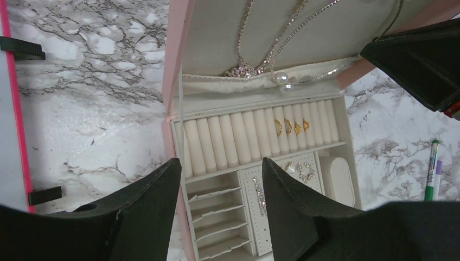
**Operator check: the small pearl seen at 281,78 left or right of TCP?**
right

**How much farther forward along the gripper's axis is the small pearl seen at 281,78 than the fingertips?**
4.1 inches

